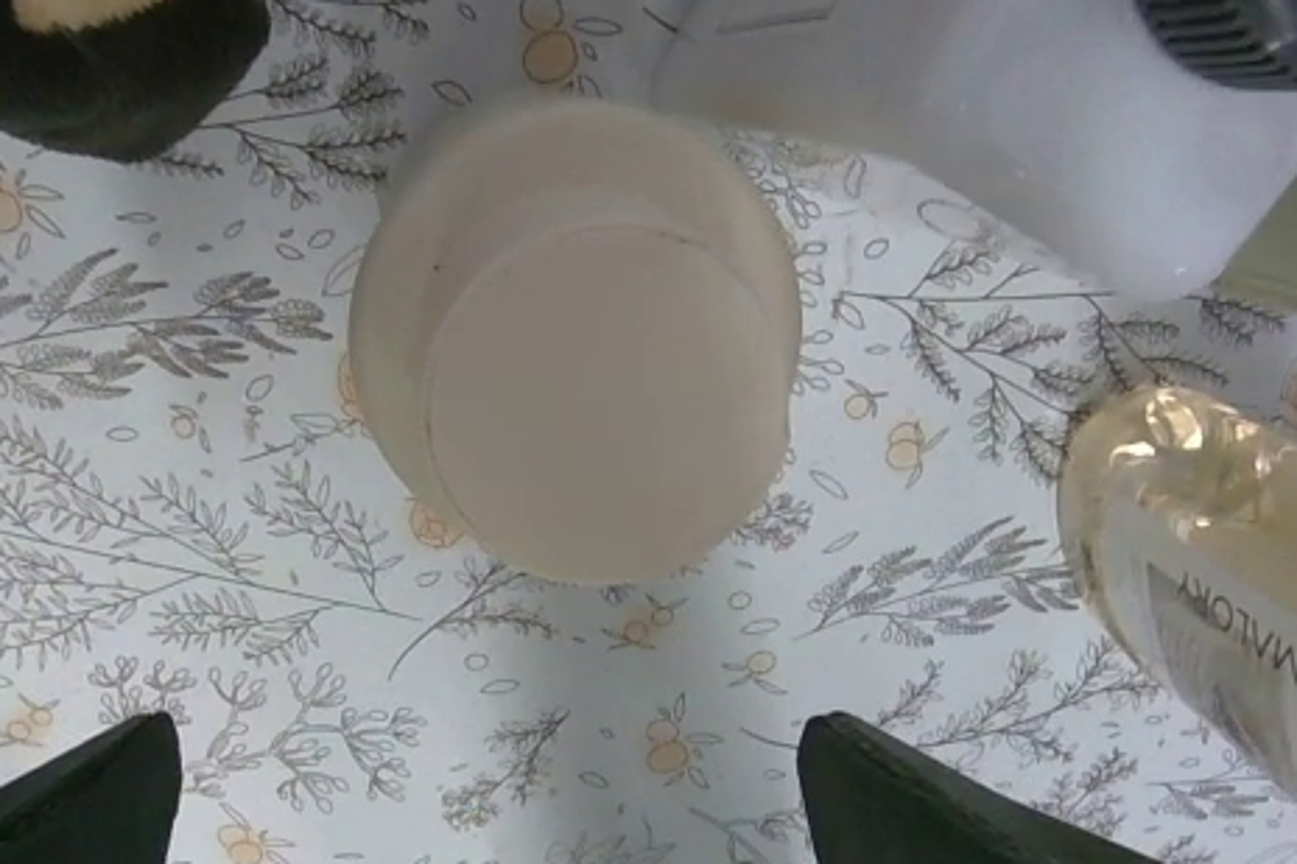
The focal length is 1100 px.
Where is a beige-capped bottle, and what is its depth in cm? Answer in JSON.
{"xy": [577, 328], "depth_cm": 12.8}
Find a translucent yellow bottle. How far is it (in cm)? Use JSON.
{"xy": [1242, 594], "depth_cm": 23.4}
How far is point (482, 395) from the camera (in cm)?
13.2
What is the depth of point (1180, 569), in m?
0.255
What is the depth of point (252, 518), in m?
0.303
